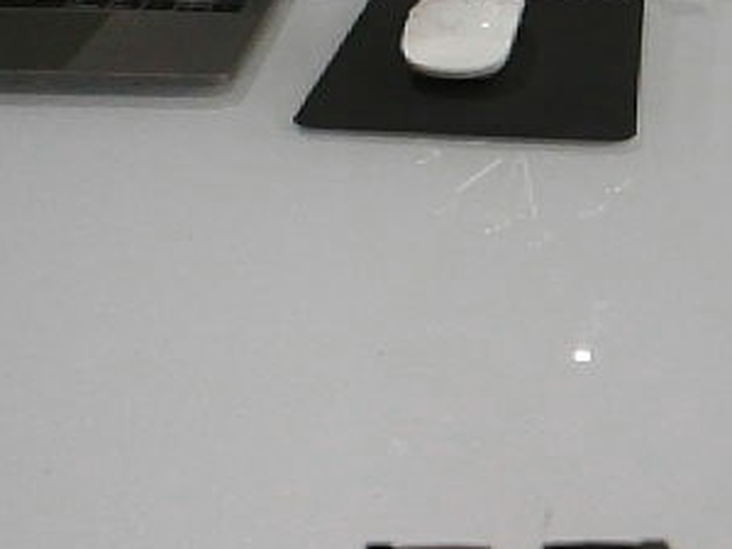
Q1. Am I right that point (x=315, y=257) is closer to the camera than point (x=37, y=442), or not? Return a boolean.
A1. False

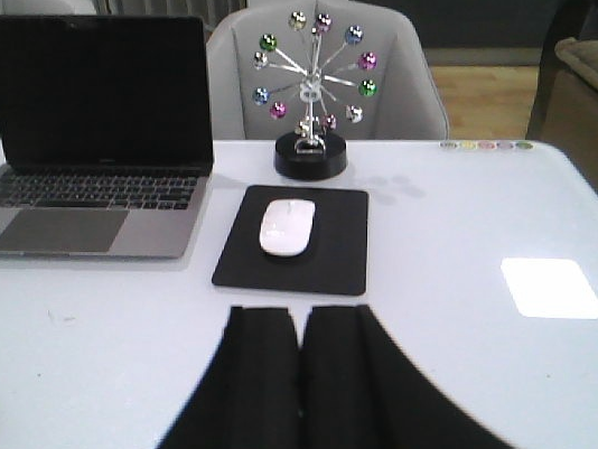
Q2. Am I right that point (x=121, y=349) is closer to the camera than point (x=347, y=244), or not? Return a boolean.
A2. True

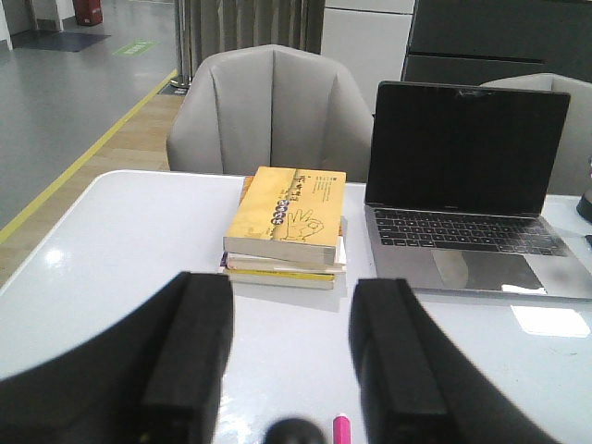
Q3. Am I right that point (x=340, y=399) is closer to the camera than point (x=295, y=65), or not? Return a boolean.
A3. True

